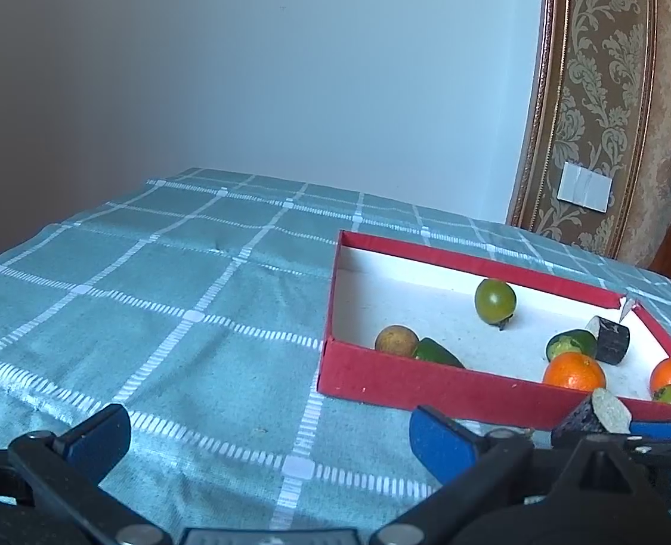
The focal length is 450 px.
Is it the surface at (x=185, y=502) or the surface at (x=426, y=77) that's closer to the camera?
The surface at (x=185, y=502).
Any idea how far the surface at (x=450, y=493) is from the surface at (x=185, y=502)? In centimeters, please. A rough figure will do. Write numbers in words.
Twelve centimetres.
Find which of the surface at (x=345, y=327) and the surface at (x=343, y=6) lies farther from the camera.
The surface at (x=343, y=6).
Of the surface at (x=27, y=54) and the surface at (x=450, y=493), which one is farther from the camera?
The surface at (x=27, y=54).
Checking: how far is the surface at (x=572, y=311) from my camera right now? In centimeters, please. A rough figure will do. Write numbers in words.
Forty centimetres.
